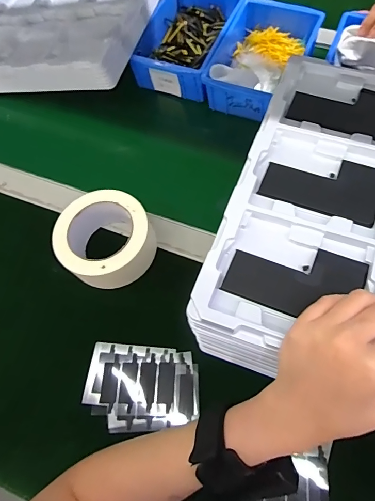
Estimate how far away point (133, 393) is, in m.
0.39
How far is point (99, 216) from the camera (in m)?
0.41
